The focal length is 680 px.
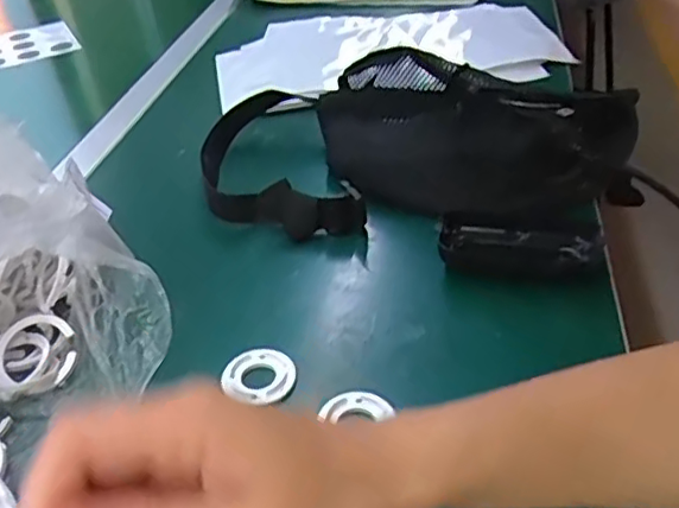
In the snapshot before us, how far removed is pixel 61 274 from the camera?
43.9 centimetres

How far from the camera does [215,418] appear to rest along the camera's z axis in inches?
8.50

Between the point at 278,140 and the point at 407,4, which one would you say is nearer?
the point at 278,140

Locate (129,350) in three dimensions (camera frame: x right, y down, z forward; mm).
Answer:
(-129, 60, 423)

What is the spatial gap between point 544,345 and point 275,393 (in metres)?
0.173

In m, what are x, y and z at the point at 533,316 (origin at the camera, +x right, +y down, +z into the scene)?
(0.127, 0.041, 0.448)

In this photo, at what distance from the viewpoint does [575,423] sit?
0.990 ft

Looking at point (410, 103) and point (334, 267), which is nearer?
point (334, 267)

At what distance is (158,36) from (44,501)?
2101mm

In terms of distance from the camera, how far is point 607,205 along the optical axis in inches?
23.19

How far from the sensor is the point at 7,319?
455 millimetres

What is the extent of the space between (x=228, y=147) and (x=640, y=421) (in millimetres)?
457

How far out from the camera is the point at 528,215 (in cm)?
51.4

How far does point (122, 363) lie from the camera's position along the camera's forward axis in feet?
1.368

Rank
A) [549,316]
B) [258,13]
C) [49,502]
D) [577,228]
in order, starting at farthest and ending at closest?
[258,13]
[577,228]
[549,316]
[49,502]

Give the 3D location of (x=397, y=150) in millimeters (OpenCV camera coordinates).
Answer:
(46, -82, 541)

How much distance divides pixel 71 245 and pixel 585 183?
399 millimetres

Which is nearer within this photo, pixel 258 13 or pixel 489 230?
pixel 489 230

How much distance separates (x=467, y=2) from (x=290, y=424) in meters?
0.980

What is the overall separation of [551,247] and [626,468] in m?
0.225

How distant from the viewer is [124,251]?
16.46 inches

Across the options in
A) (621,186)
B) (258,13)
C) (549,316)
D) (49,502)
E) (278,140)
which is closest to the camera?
(49,502)

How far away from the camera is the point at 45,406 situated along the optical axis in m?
0.406
